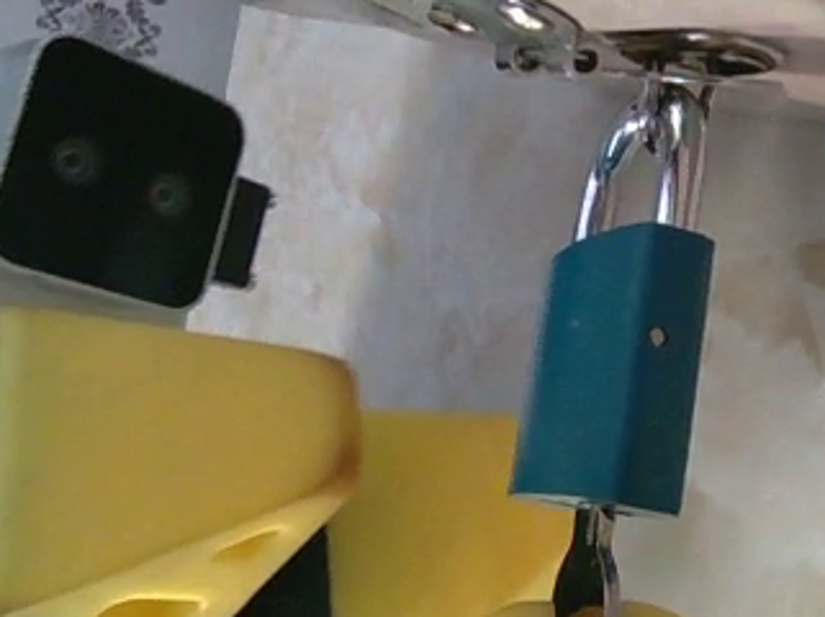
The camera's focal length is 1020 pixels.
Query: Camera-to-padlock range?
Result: The depth is 3.4 in.
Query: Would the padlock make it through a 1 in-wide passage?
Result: Yes.
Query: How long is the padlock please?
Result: Estimated 1.6 in.
